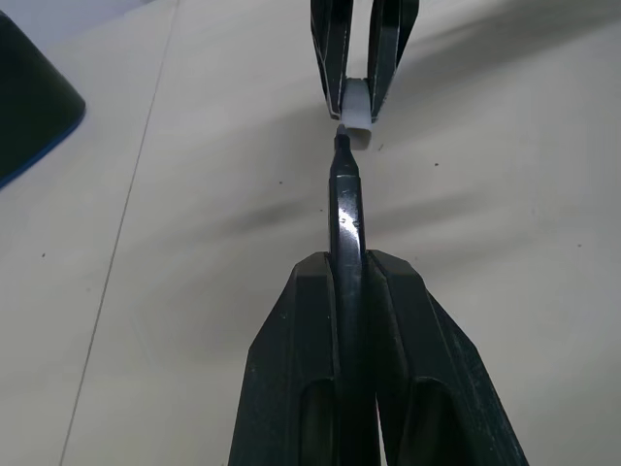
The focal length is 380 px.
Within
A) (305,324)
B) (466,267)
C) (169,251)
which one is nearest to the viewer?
(305,324)

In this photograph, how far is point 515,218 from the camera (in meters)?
0.179

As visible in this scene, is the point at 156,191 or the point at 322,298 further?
the point at 156,191

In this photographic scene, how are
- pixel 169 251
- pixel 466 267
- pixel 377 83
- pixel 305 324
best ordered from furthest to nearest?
pixel 169 251, pixel 466 267, pixel 377 83, pixel 305 324

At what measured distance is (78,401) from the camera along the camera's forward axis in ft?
0.665

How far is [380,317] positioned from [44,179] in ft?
1.307

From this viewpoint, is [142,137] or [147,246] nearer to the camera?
[147,246]

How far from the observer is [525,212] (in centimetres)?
17.9

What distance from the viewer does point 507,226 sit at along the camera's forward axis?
0.178 meters

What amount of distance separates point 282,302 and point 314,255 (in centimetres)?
2.2

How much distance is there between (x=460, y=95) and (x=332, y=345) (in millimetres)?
219

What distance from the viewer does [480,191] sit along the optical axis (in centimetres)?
19.3

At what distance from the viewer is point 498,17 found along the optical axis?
0.874 feet

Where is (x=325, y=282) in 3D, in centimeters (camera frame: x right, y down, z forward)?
(0.3, 0.9, 7.5)

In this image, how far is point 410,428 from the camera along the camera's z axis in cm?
6.1

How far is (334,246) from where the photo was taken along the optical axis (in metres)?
0.092

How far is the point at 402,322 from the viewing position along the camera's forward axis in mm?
66

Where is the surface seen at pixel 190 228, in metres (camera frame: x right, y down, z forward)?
(-0.077, -0.004, 0.247)

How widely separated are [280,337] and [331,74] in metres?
0.089

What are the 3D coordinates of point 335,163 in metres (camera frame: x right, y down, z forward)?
(0.007, -0.020, 0.108)

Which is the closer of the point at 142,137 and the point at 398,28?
the point at 398,28

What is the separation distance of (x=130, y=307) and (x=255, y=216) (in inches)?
3.62

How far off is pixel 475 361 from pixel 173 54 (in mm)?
452
